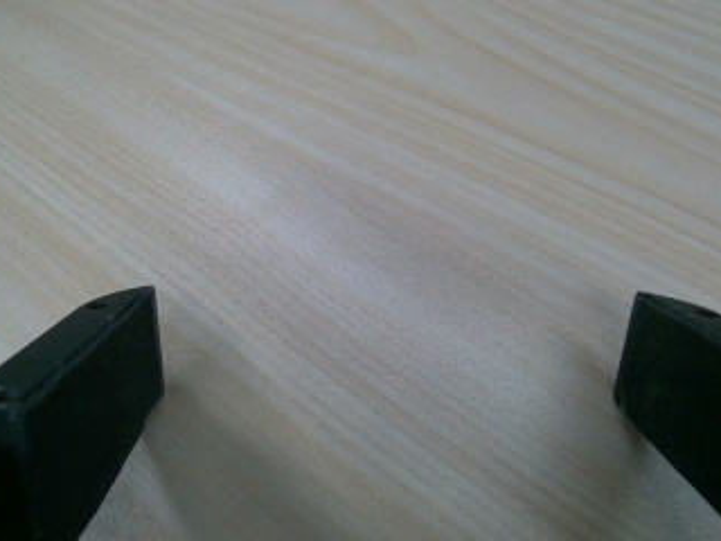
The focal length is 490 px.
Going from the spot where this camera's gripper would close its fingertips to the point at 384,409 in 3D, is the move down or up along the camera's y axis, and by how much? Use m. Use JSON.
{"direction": "down", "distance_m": 0.021}

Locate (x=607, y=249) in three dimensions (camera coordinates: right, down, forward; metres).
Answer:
(0.057, -0.005, 0.116)

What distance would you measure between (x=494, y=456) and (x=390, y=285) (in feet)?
0.13

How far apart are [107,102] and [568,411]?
5.44 inches

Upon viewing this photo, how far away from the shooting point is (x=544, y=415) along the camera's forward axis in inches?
3.85

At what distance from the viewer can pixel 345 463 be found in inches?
3.64

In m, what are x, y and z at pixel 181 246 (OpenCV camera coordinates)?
(-0.042, -0.006, 0.112)

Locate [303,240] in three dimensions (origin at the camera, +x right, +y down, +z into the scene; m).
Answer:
(-0.014, -0.007, 0.114)

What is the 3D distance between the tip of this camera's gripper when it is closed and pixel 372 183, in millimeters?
30

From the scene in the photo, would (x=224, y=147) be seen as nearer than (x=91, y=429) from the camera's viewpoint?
No

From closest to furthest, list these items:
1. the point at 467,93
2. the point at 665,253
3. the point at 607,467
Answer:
the point at 607,467
the point at 665,253
the point at 467,93

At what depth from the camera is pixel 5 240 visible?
111 mm

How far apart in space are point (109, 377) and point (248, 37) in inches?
4.64

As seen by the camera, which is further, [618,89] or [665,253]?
[618,89]

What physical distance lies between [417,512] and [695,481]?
43 millimetres

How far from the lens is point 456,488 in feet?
0.30

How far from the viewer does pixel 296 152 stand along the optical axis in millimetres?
126

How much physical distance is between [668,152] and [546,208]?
0.130 ft

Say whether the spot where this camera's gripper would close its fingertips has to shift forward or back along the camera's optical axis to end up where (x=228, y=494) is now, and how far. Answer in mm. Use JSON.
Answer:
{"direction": "back", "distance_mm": 24}

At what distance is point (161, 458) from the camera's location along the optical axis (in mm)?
91

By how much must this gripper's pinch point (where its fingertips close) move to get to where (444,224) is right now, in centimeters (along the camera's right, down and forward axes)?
(1.6, -1.7, 0.5)

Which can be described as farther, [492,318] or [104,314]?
[492,318]

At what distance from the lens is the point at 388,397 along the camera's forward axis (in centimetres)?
9.8

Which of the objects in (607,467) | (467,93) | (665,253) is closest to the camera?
(607,467)

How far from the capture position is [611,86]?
0.463 feet

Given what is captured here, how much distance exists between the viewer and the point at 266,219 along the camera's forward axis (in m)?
0.12
